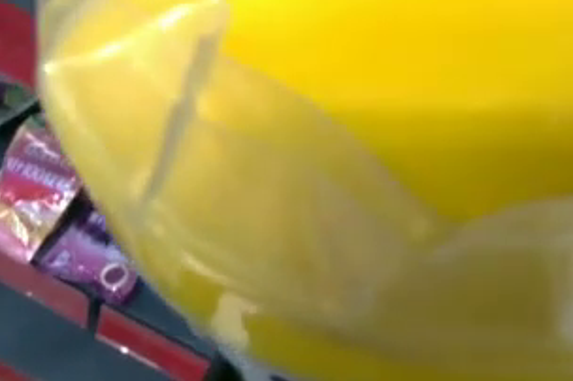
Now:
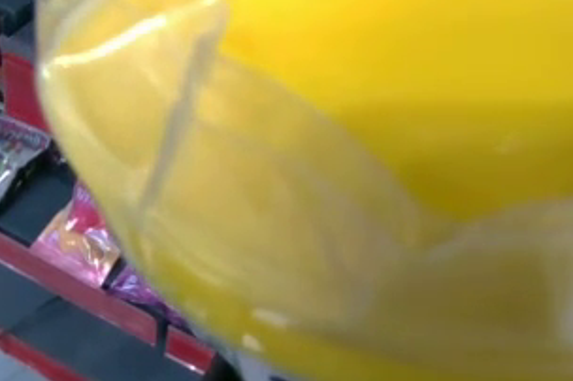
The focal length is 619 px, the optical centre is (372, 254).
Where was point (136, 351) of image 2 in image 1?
[62, 333]
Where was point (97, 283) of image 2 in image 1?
[25, 259]
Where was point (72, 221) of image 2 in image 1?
[0, 192]
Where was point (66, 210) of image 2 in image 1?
out of view
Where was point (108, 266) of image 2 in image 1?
[38, 241]
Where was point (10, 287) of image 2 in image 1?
out of view
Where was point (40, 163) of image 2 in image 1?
out of view
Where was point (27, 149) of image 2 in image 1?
out of view
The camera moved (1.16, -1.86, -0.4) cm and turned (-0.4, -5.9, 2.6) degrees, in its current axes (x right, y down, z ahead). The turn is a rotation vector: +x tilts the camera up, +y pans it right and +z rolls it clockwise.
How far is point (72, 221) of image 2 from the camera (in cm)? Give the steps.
Match in image 1: (0, 192)
Lens distortion: small
Without the rotation = (0, 192) rotated by (0.4, 5.9, -2.6) degrees = (79, 206)
Parallax in y = 206 - 221 = -15 px
Pixels from centre = 206 - 254 = -48 px
Depth = (focal length × move down - pixels from centre × move ahead) / parallax = (619 × (-1.86) - (-48) × (-0.4)) / (-15) = (-1151.34 - 19.2) / (-15) = -1170.54 / (-15) = 78.0 cm
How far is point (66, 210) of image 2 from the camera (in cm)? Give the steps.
Match in image 1: out of view, so can't triangulate
Estimated depth ≈ 78.0 cm
